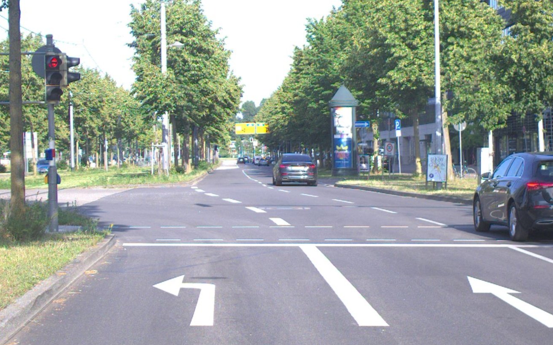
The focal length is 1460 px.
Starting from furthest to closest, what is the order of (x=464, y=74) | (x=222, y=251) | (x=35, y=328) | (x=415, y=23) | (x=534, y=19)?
(x=415, y=23), (x=464, y=74), (x=534, y=19), (x=222, y=251), (x=35, y=328)

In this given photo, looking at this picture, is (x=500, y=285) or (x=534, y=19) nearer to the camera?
(x=500, y=285)

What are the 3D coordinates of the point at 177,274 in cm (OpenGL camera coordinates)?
(-117, -120, -1716)

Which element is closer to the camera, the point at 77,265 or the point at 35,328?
the point at 35,328

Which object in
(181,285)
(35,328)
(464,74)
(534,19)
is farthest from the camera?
(464,74)

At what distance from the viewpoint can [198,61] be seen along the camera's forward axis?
252 ft

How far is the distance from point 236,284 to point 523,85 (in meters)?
25.7

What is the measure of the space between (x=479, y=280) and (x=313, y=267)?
2.34 metres

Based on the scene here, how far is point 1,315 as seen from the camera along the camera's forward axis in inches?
456

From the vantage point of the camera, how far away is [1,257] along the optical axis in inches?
689

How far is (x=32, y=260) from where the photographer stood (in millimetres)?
17198

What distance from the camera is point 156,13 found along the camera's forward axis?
253ft

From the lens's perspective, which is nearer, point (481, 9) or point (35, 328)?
point (35, 328)

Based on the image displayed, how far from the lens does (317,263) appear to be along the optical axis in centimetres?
1879

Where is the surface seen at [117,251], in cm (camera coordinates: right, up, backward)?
(-221, -110, -2022)

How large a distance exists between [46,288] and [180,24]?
6327cm

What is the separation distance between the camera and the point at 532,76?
40.1 metres

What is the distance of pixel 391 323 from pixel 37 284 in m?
3.61

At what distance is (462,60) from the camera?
55836mm

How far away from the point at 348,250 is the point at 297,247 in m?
1.02

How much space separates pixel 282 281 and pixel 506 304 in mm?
3094

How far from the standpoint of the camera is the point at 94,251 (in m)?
18.7

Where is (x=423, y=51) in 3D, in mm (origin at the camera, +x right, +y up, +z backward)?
(5673, 4664, -56607)
